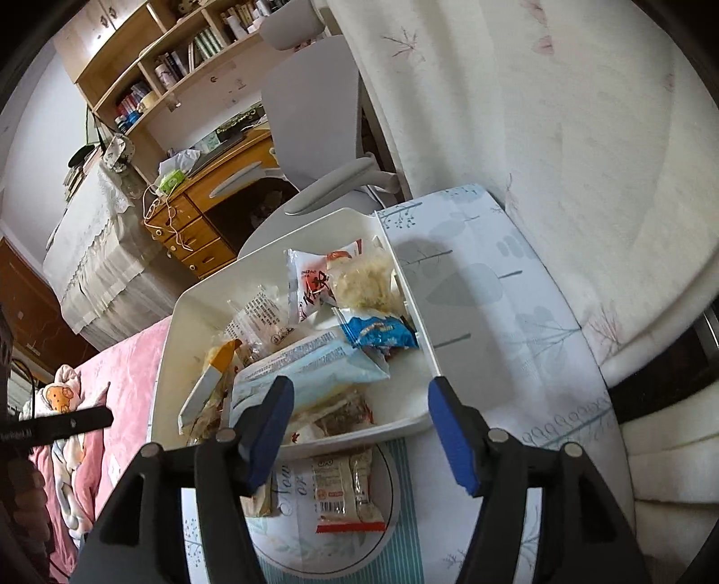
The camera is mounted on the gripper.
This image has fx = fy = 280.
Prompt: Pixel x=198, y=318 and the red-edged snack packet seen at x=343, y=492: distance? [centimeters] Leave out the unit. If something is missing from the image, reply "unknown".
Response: 32

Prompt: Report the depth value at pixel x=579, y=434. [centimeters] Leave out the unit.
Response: 17

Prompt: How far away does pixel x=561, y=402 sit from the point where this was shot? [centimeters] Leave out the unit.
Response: 19

